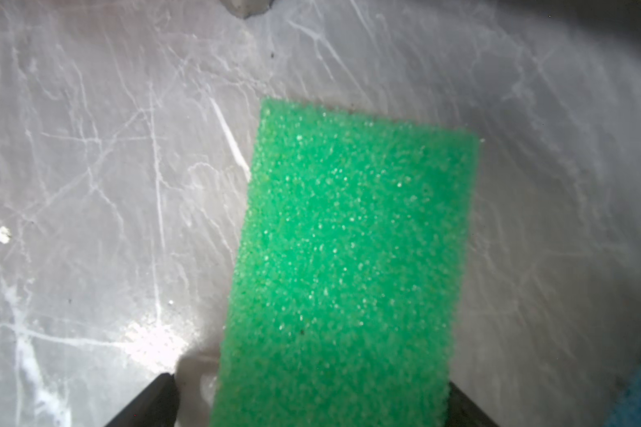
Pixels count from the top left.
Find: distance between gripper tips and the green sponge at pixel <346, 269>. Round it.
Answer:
About 2 in.
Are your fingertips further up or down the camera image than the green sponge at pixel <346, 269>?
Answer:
Down.
